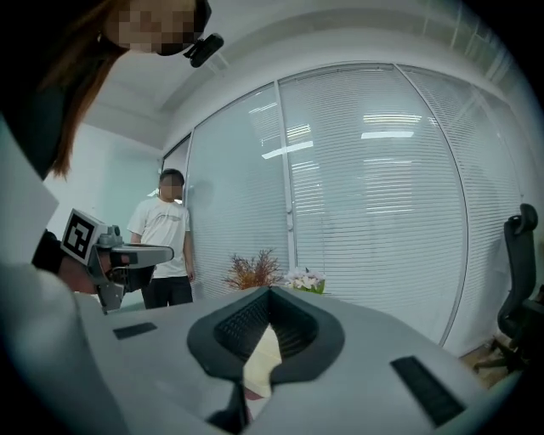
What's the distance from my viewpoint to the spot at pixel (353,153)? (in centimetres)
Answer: Approx. 57.6 centimetres
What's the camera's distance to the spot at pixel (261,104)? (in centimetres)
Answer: Approx. 84.4 centimetres
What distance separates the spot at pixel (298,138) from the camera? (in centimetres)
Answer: Approx. 70.5 centimetres
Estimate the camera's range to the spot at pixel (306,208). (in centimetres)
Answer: Approx. 67.3 centimetres
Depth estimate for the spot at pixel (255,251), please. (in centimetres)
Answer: Approx. 79.9 centimetres
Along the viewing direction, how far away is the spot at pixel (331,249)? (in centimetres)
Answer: Approx. 60.8 centimetres
